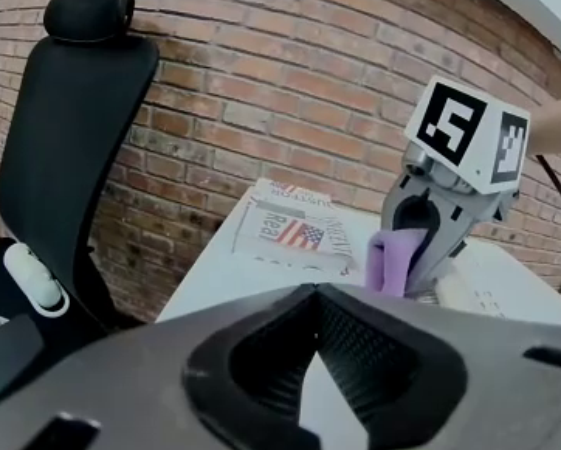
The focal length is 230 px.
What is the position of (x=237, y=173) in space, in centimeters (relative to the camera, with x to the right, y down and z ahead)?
(-10.9, -12.8, 57.8)

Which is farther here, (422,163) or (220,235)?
(220,235)

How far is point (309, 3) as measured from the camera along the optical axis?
38.3cm

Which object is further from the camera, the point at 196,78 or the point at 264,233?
the point at 196,78

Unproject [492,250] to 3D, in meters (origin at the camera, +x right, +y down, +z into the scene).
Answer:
(0.623, 0.111, 0.553)

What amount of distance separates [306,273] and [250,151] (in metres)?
0.350

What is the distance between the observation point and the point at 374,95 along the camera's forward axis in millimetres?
466

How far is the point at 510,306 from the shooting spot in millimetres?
317

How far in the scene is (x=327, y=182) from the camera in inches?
22.47

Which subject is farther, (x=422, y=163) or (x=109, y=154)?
(x=109, y=154)

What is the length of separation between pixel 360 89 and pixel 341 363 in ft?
1.804

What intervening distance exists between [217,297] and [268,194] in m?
0.249

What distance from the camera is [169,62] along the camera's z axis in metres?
0.469

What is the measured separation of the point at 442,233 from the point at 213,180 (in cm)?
53.4

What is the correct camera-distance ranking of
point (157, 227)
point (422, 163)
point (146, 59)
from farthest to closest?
point (157, 227), point (146, 59), point (422, 163)

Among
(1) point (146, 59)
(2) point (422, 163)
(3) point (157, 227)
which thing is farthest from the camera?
(3) point (157, 227)

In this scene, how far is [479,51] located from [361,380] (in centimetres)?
76.2

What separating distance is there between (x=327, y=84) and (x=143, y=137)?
49.7 cm

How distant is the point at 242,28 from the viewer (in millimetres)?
423

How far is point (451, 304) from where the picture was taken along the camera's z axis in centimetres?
20.6

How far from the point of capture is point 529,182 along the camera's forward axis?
521 millimetres

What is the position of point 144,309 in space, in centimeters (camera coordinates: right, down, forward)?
(-50.3, 32.9, 83.9)

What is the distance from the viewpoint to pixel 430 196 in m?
0.193
